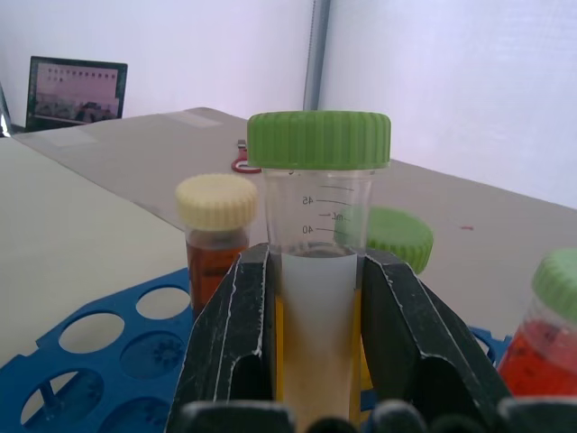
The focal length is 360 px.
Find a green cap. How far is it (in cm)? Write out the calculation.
Location: (291, 140)
Edges: (248, 140), (389, 140)
Size in pixels = 389 - 248 = 141 px
Physical size: about 3.0 cm
Depth = focal length * physical size / size in pixels = 360 * 3.0 / 141 = 7.7 cm
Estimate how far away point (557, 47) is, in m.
0.65
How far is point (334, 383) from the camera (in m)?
0.09
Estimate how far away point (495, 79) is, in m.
0.72
